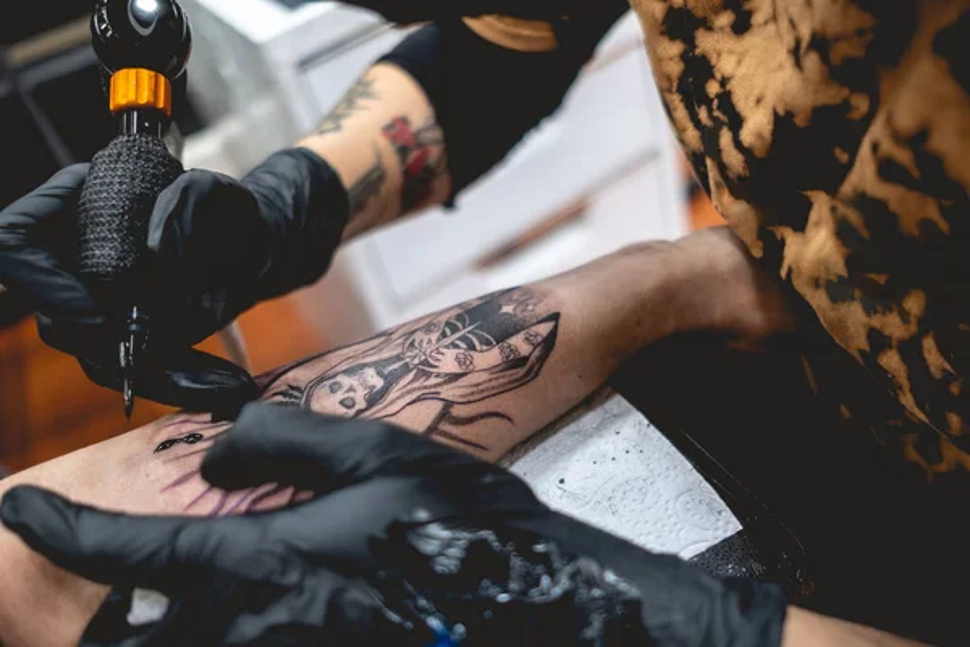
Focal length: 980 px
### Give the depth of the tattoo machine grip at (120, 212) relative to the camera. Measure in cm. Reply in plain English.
In this image, the depth of the tattoo machine grip at (120, 212) is roughly 45.0 cm.

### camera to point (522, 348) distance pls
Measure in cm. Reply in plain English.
Looking through the camera, point (522, 348) is about 51.2 cm away.

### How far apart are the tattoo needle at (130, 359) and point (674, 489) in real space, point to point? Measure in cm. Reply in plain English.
The distance separating the tattoo needle at (130, 359) and point (674, 489) is roughly 26.1 cm.

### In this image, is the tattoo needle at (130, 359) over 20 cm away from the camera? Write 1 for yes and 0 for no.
1

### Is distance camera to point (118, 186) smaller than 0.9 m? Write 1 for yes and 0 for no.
1

